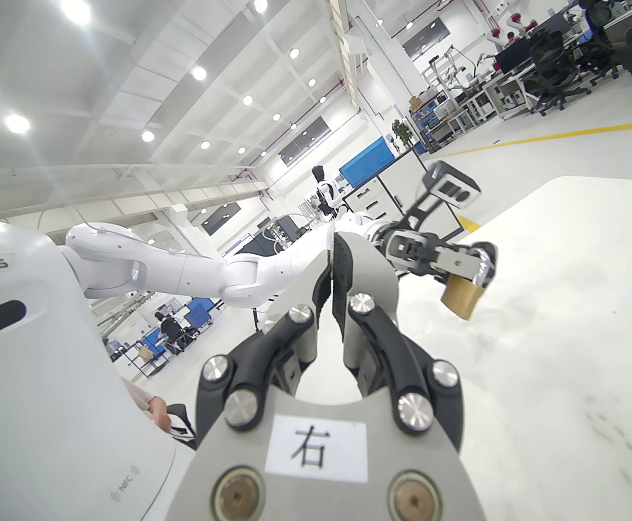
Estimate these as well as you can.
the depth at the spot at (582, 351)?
23.6 cm
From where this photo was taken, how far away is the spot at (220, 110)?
470.7 cm
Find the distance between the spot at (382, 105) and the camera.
589.6 cm
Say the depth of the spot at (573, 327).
26.2 cm
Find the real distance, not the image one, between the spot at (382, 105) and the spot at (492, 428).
691.7 cm
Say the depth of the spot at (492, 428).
24.1 cm
